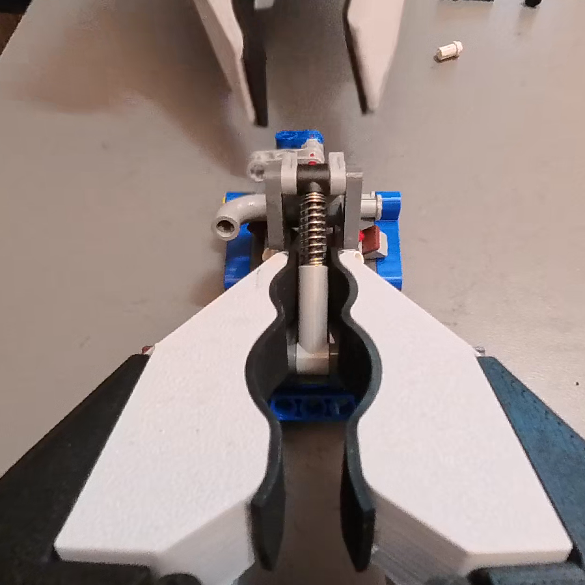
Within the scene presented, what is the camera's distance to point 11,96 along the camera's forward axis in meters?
0.229

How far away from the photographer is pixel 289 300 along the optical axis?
0.414 feet

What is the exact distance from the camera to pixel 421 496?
0.069 metres

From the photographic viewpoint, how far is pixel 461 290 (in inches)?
6.94

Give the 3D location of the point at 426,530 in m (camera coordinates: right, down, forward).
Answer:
(0.017, 0.030, 0.065)

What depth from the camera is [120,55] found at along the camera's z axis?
23.6 cm

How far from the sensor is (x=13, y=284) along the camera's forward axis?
18.8 cm

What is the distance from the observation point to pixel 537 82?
21.5 centimetres

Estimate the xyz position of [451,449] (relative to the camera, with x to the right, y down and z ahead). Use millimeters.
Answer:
(24, 23, 75)

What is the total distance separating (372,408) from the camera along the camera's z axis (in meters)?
0.083

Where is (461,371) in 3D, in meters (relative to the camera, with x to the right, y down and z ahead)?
(0.030, 0.014, 0.090)

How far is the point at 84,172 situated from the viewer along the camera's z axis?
0.209 meters
